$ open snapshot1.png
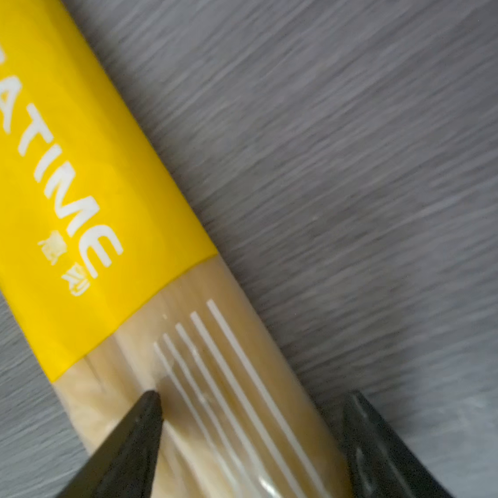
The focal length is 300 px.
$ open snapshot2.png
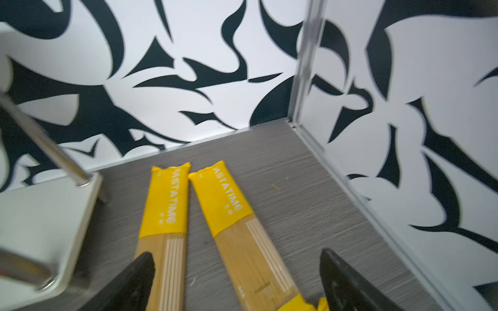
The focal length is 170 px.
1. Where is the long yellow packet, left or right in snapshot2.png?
left
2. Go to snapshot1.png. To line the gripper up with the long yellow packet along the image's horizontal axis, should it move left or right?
left
